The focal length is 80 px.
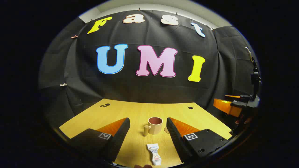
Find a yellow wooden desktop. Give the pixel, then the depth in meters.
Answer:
[140, 112], 0.570 meters

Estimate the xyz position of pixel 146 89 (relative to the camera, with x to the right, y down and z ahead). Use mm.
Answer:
(-20, 44, 707)

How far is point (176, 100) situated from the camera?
0.743 metres

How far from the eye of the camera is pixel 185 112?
577 millimetres

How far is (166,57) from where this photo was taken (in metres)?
0.604

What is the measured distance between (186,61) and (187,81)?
0.748 ft

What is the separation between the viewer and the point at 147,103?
0.748 m

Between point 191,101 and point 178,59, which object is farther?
point 191,101

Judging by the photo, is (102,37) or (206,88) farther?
(206,88)

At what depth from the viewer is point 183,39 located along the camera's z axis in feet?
1.748

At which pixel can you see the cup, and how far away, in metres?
[155, 125], 0.310 metres

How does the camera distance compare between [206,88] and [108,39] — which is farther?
[206,88]

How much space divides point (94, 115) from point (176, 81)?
2.557 ft

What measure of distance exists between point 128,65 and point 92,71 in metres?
0.403

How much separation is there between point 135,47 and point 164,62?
0.297m

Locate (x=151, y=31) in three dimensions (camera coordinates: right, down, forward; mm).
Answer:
(21, -573, 513)

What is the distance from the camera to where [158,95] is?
0.732 m

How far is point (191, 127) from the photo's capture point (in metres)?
0.087

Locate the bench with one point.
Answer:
(131, 112)

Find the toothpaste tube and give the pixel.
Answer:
(154, 154)

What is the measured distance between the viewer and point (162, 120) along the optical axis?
338mm
